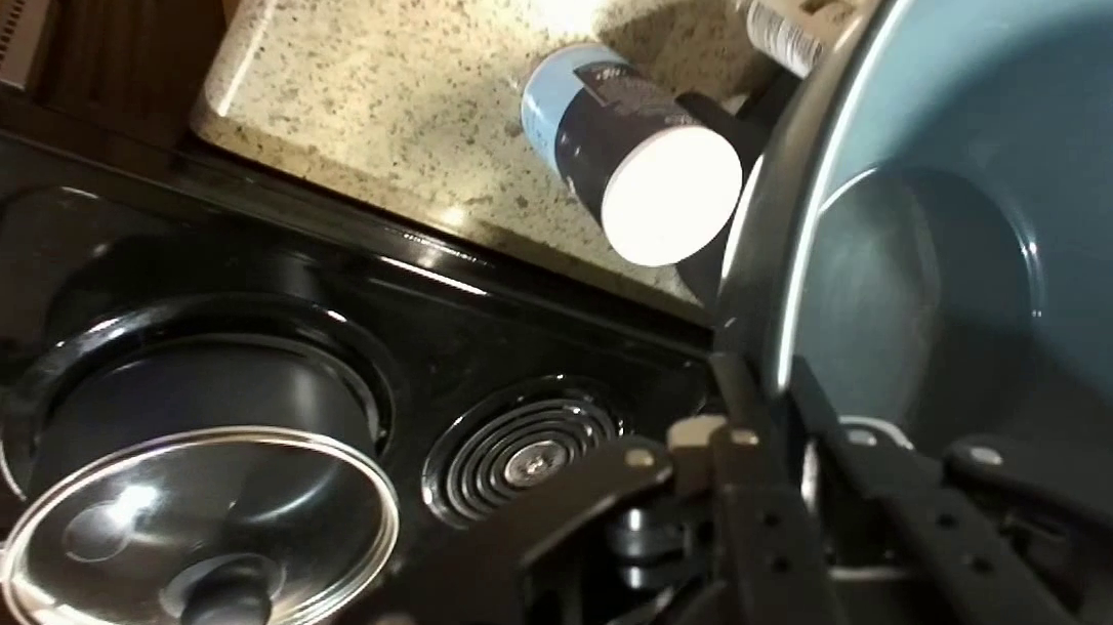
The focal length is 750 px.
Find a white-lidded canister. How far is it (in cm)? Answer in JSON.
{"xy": [628, 150], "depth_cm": 39.7}
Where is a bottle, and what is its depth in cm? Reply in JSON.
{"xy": [790, 27], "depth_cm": 48.1}
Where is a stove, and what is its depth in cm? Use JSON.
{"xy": [449, 325], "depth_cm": 51.4}
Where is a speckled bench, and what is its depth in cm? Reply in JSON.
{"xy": [398, 110], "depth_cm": 46.4}
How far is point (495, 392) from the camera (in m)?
0.570
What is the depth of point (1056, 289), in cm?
24.6
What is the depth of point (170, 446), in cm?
36.1
